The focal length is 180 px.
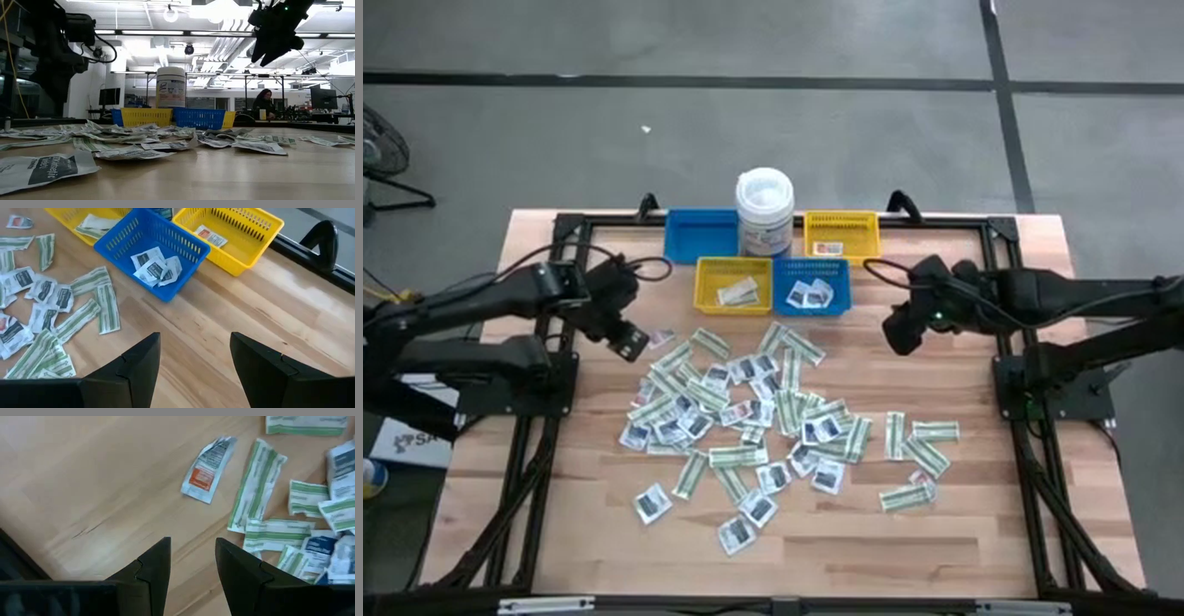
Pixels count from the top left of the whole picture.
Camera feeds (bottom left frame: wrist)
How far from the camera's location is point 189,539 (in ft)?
0.56

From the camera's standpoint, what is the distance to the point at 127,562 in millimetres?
168

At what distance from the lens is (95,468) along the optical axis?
0.15 meters

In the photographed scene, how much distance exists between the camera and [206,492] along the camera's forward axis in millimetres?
167

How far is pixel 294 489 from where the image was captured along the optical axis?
0.18 meters

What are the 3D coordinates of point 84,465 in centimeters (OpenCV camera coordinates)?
(-7.9, -4.3, 14.9)

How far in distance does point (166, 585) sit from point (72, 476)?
0.404 ft

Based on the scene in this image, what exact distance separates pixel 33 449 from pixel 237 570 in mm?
174

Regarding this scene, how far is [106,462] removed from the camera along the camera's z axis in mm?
151

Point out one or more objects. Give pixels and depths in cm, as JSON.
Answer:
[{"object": "green-and-white strips", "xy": [255, 482], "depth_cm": 17.0}, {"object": "lone orange-marked packet", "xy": [206, 469], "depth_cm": 16.3}]

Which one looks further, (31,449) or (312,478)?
(312,478)

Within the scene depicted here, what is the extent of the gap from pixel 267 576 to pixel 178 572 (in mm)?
123

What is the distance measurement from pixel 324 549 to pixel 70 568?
256mm

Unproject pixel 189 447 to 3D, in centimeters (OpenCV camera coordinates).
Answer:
(0.9, -6.3, 15.8)

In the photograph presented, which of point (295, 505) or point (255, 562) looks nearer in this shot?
point (255, 562)

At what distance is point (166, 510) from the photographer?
16.5cm

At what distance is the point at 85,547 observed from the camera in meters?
0.16
